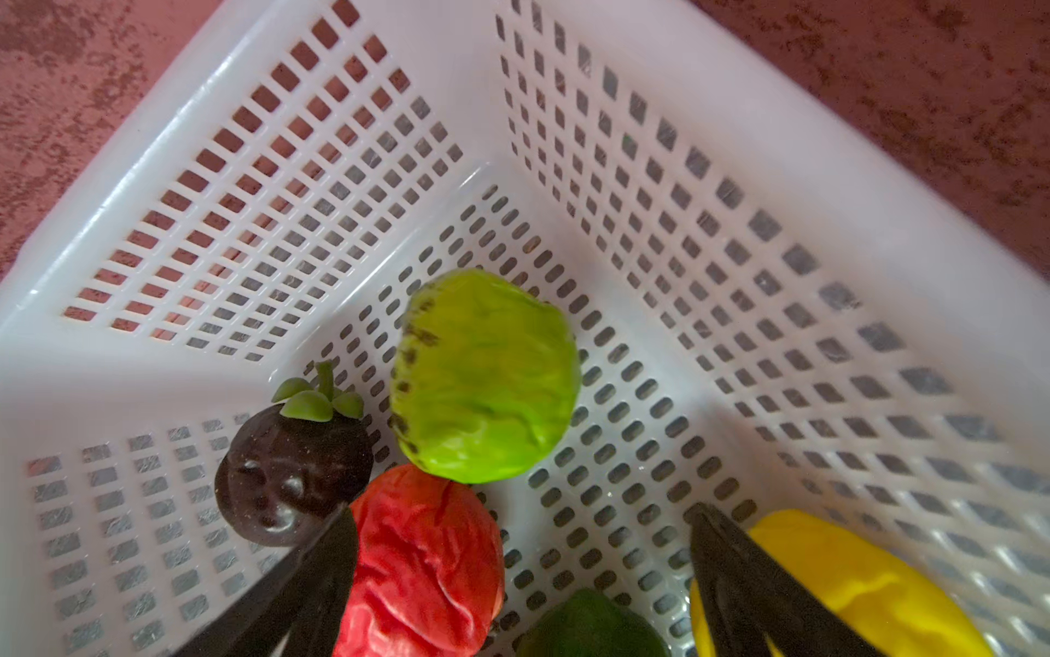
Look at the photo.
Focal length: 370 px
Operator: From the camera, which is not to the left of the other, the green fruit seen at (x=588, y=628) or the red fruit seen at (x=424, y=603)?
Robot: the green fruit
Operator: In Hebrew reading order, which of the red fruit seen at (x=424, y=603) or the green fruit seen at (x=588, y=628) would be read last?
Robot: the red fruit
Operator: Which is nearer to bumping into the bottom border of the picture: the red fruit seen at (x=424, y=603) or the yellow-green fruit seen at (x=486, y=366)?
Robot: the red fruit
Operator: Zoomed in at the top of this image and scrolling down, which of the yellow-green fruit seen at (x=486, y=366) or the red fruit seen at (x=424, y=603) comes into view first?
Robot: the yellow-green fruit
